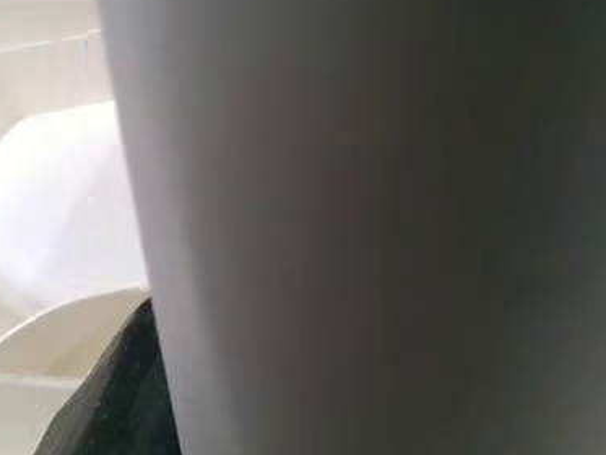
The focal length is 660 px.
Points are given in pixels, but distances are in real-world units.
Input: Please determine how far apart point (86, 408) and point (156, 408) are.
Output: 0.7cm
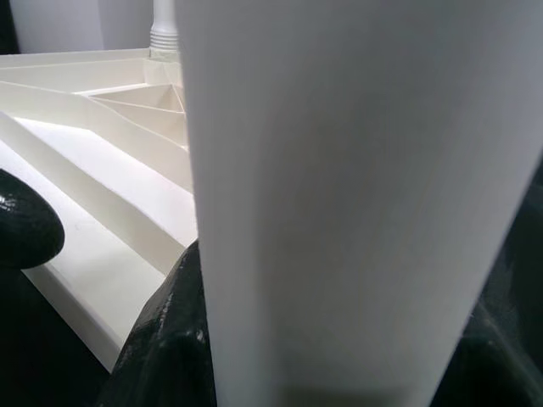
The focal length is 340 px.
Input: Please determine how far apart point (181, 261) and point (480, 139) are.
A: 5.7cm
B: 0.7cm
C: 2.8cm
D: 1.4cm
Output: A
